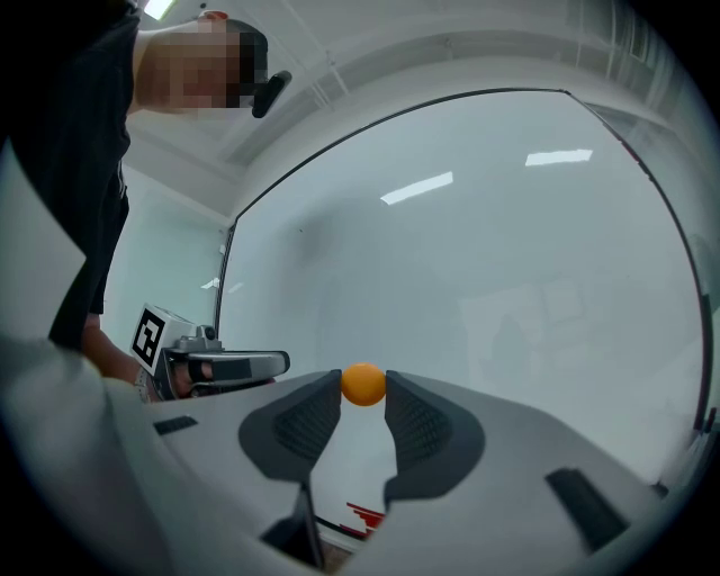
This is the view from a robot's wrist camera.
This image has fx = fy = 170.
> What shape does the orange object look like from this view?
Round
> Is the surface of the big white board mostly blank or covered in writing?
The board's surface is mostly blank.
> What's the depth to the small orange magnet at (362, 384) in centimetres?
about 9.8 cm
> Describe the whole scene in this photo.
A wide-angle view looks past a gripper towards a large, glossy white board with a dark frame, with a small orange object at the fingertips. On the left stands a person in a dark top, with their face pixelated and a device with a black-and-white square marker at their hand. Ceiling lights are reflected in the board.
